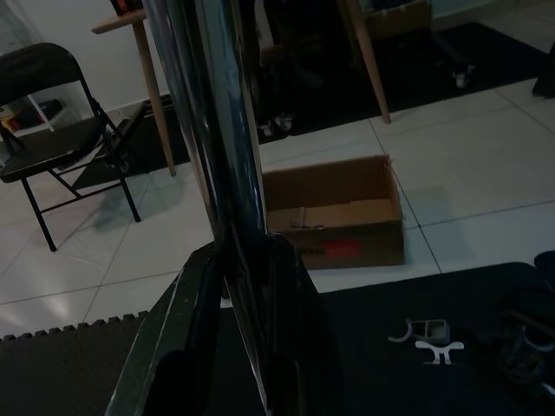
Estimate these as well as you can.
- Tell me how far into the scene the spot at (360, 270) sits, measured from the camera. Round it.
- 100 centimetres
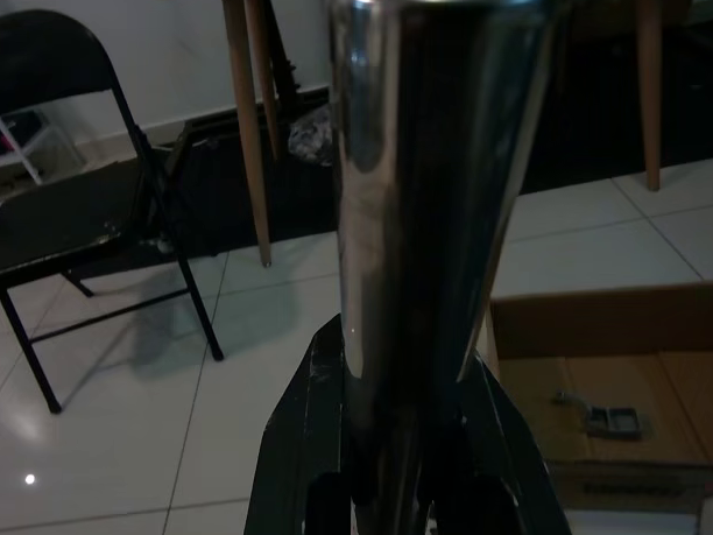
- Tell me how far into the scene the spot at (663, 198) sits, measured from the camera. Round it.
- 118 centimetres
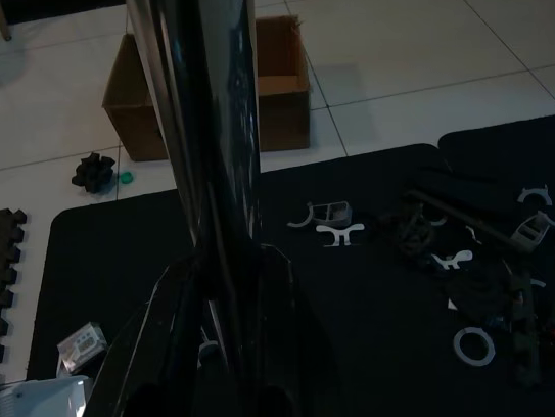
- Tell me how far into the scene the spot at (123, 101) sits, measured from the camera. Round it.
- 101 centimetres
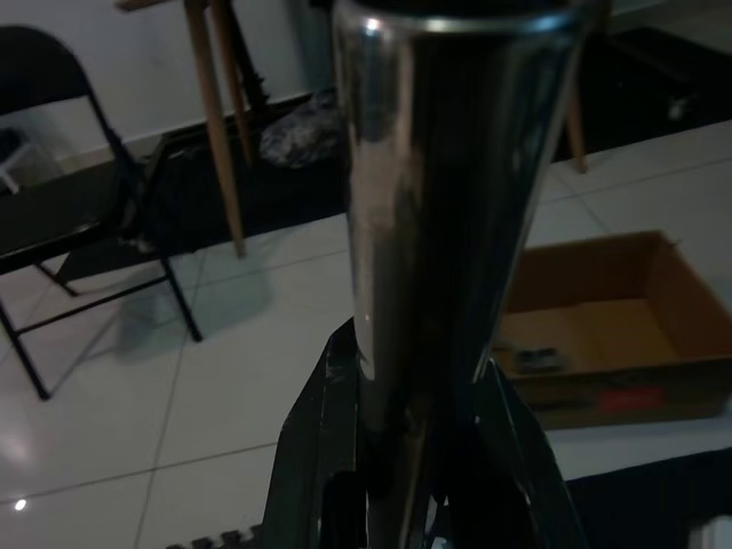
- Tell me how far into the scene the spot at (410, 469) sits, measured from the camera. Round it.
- 7 centimetres
